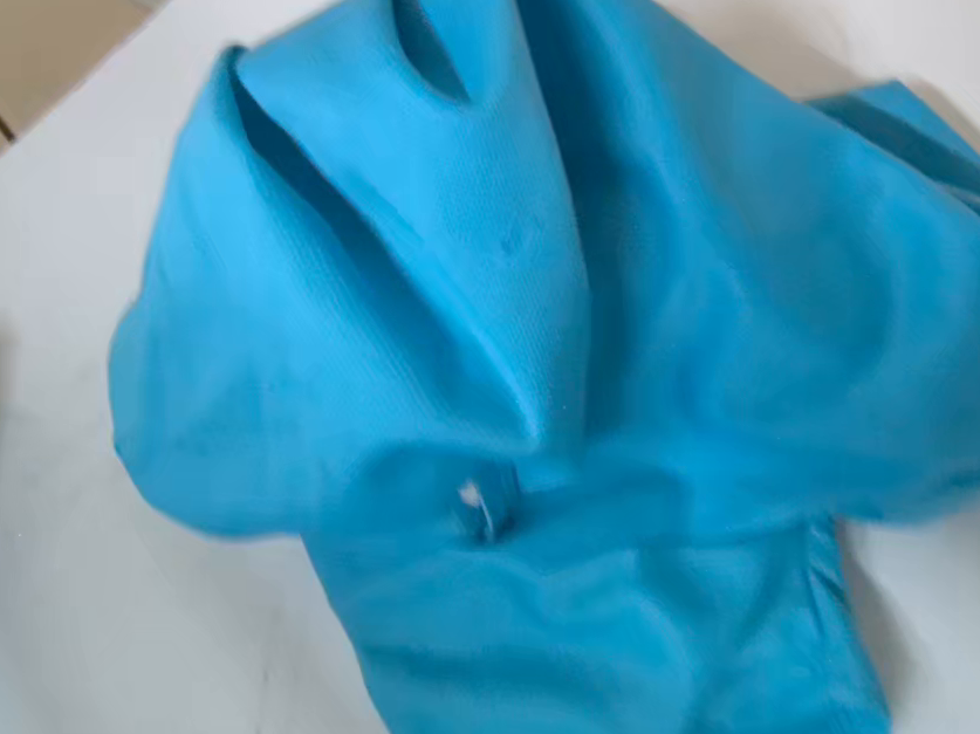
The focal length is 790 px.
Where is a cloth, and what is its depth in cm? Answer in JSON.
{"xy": [564, 316], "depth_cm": 20.6}
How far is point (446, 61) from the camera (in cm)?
20.8
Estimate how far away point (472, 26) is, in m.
0.205
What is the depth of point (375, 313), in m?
0.206
